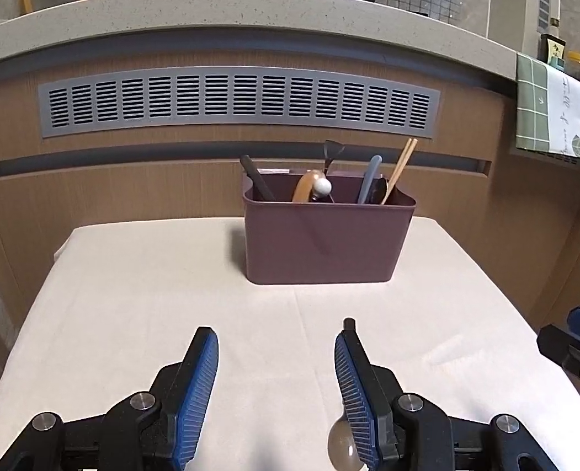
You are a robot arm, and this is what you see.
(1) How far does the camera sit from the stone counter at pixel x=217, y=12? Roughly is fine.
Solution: 338 mm
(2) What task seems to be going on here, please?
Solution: Probably putting a spoon away
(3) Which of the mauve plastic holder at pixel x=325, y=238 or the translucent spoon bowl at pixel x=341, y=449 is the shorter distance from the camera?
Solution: The translucent spoon bowl
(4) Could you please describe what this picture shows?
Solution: Two black gripper fingers with blue ridged pads reach over a cream-covered table holding a spoon and a plum-coloured bin of utensils, with a wood-toned panel and a speckled counter behind.
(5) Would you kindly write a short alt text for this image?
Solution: A robot gripper over a pale table with a spoon and a purple container of utensils.
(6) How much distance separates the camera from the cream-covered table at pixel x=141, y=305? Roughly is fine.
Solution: 332 mm
